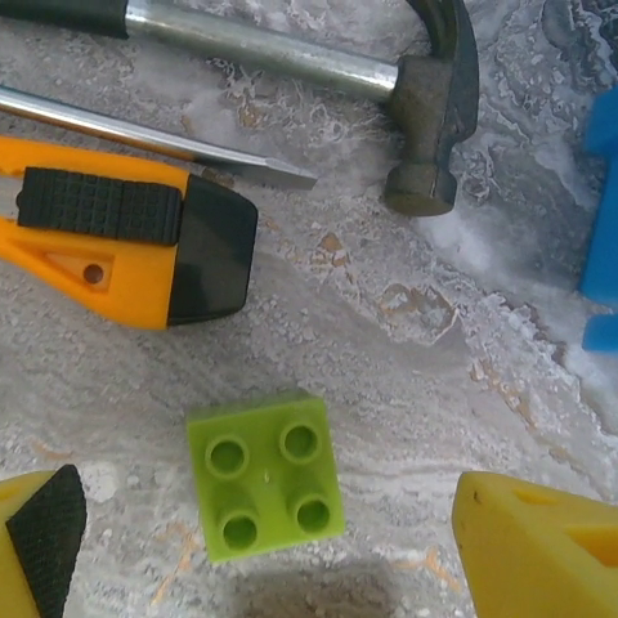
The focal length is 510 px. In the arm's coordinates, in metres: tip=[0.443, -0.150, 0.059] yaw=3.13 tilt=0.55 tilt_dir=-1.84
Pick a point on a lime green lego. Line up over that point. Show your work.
Lime green lego: pixel (269, 496)
Spot straight below the gripper: (251, 476)
Offset right in the image: about 0.004 m
Offset up in the image: about -0.005 m
Image right, in the arm's axes = (cos(yaw), sin(yaw)) = (cos(3.13), sin(3.13)) = (-1.000, 0.012)
Image up, in the arm's axes = (-sin(yaw), cos(yaw)) = (-0.012, -1.000)
Move = offset right * image right + offset up * image up = 0.004 * (-1.000, 0.012) + (-0.005) * (-0.012, -1.000) = (-0.004, 0.005) m
Goal = tip + move = (0.443, -0.150) + (-0.004, 0.005) = (0.439, -0.145) m
Distance to move = sqrt((-0.004)^2 + 0.005^2) = 0.006 m
Lined up already (within 0.02 m)? 0.006 < 0.02, so yes
